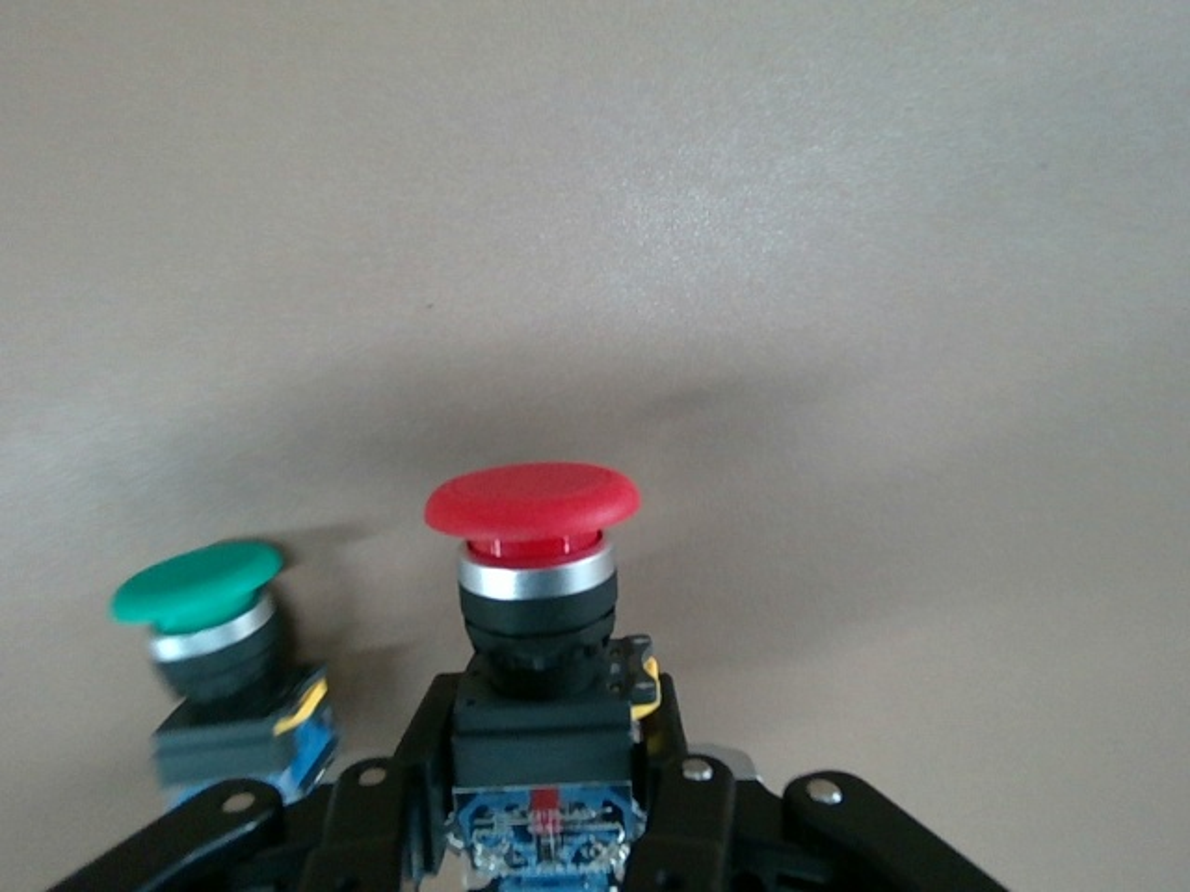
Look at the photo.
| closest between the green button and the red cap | red cap |
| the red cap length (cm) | 3.9 |
